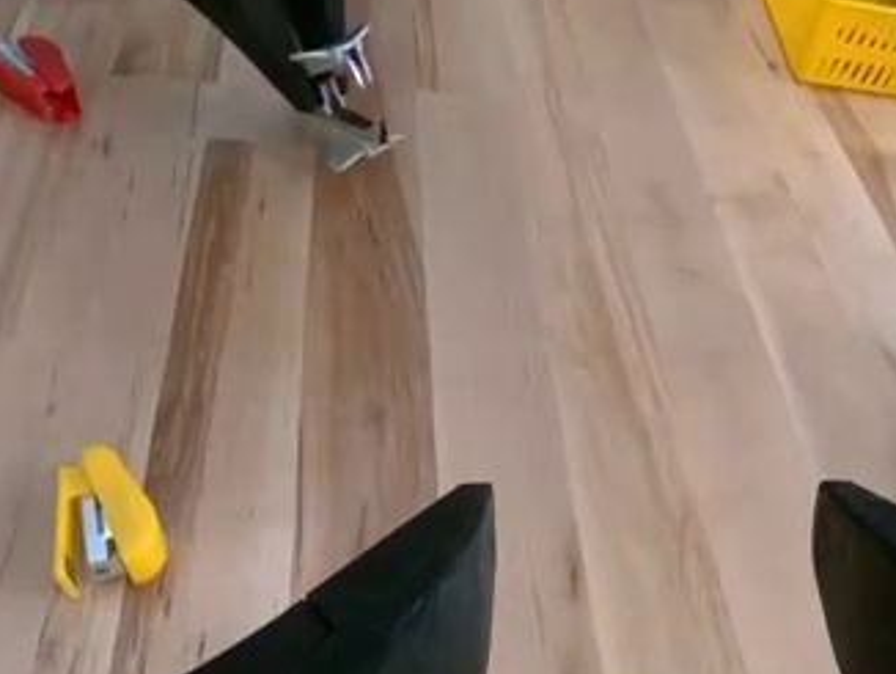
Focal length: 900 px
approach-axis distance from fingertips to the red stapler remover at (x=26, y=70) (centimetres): 27
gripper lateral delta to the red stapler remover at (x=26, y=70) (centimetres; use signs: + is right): -23
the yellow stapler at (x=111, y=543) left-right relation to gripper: left
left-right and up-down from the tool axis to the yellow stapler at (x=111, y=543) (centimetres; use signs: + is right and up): (-14, -7)
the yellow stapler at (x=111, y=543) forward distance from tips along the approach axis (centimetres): 11
